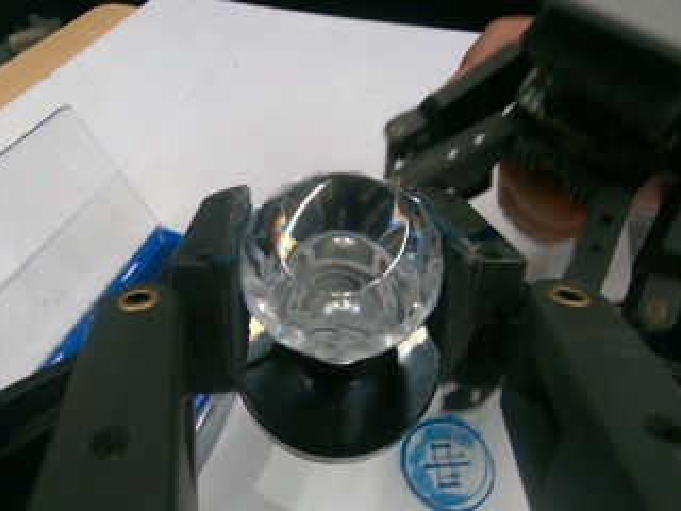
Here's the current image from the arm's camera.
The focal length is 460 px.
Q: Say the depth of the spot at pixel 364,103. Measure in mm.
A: Around 393 millimetres.
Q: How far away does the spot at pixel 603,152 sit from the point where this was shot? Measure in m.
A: Around 0.146 metres.
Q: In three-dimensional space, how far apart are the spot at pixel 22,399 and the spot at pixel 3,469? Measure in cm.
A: Around 1.0 centimetres.
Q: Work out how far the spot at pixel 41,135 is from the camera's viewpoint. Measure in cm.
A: Around 21.1 centimetres.
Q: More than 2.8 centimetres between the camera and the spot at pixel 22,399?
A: Yes.
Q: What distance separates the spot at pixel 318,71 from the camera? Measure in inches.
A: Around 16.8 inches.
